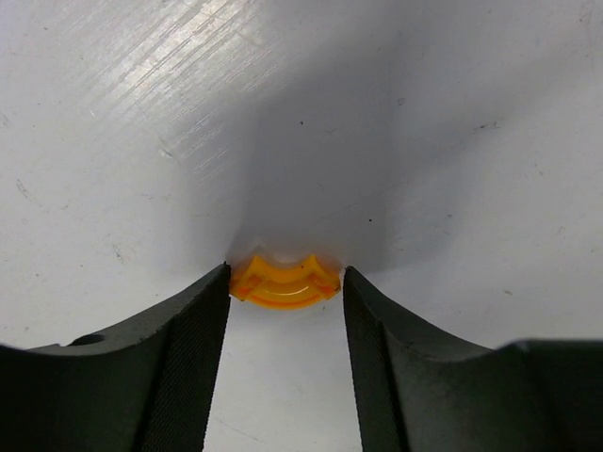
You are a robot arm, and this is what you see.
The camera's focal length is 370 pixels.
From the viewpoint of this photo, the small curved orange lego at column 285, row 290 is 14.9 centimetres away.
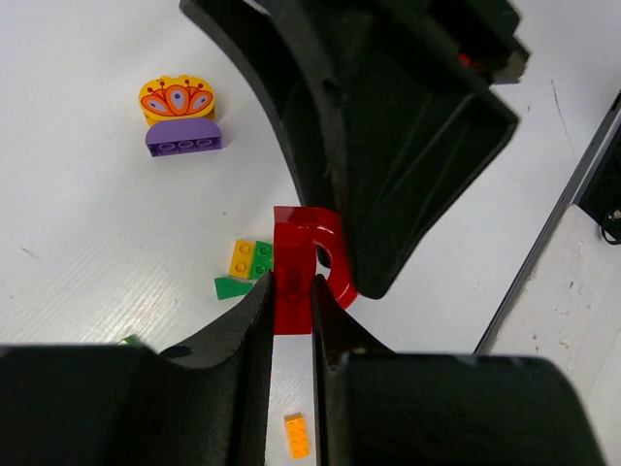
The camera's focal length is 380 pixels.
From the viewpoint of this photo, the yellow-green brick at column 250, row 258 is 32.9 centimetres away.
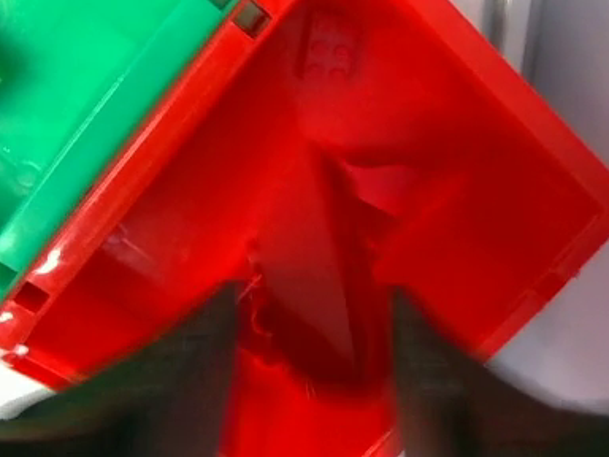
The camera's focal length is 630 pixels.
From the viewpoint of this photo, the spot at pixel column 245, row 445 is 23.7 centimetres away.
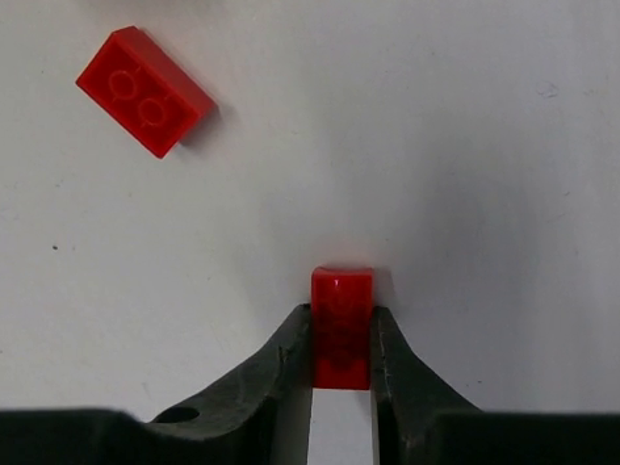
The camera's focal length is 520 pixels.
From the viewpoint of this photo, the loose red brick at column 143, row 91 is 11.9 centimetres away.
